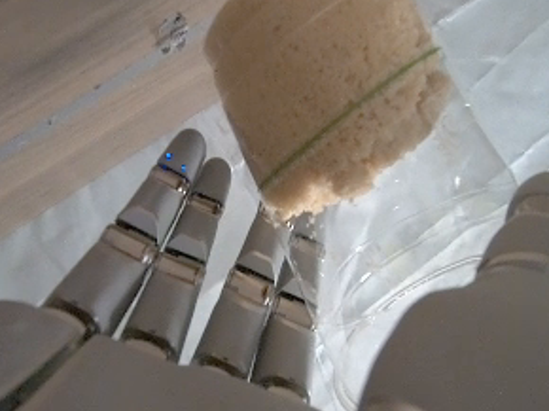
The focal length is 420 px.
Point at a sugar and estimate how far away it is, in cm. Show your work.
Position in the image: (326, 65)
Endpoints: (228, 113), (423, 23)
Span in pixels = √((423 − 228)² + (113 − 23)²) = 215 px
Physical span ≈ 5.4 cm
Depth = focal length × physical span ÷ span in pixels = 420 × 5.4 ÷ 215 = 10.5 cm
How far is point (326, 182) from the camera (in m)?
0.109
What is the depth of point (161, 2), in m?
0.191
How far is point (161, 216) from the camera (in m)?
0.128
